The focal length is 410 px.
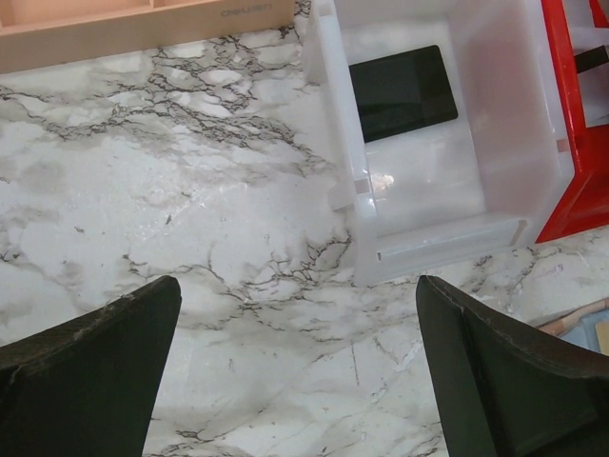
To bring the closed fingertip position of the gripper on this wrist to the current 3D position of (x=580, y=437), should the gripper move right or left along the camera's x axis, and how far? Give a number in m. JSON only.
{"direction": "right", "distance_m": 0.042}

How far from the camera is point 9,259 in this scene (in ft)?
0.86

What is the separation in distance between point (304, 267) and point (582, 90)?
0.24 m

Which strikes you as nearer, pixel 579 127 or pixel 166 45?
pixel 579 127

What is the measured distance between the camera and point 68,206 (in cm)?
26.6

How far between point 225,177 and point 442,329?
19.2 cm

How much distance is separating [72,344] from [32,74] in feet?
0.82

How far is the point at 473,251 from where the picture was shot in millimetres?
259

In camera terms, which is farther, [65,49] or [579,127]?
[65,49]

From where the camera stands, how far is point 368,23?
0.28m

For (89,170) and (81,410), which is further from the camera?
(89,170)

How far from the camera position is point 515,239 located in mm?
252

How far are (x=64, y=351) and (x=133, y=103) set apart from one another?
0.23 metres

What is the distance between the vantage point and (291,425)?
0.905 feet

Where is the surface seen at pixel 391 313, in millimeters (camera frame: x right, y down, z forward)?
(60, 59, 283)

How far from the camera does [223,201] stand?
27.4cm

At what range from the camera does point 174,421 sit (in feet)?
0.88

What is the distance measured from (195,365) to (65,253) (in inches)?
4.30

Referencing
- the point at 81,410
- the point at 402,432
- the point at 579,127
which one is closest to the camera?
the point at 81,410

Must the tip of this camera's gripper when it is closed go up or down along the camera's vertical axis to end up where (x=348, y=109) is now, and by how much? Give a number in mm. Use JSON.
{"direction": "up", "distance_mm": 79}

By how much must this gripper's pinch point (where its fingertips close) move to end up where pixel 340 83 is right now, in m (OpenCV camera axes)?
(0.019, -0.092, 0.054)

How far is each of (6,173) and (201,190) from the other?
0.12 m

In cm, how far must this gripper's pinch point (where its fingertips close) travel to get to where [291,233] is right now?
13.0

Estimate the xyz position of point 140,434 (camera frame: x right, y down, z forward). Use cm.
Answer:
(-4.6, 5.7, 11.5)

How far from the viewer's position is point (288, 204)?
0.28m

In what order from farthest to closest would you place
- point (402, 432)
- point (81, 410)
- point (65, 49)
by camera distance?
point (402, 432)
point (65, 49)
point (81, 410)

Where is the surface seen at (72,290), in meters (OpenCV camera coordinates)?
(-0.147, 0.040, 0.266)
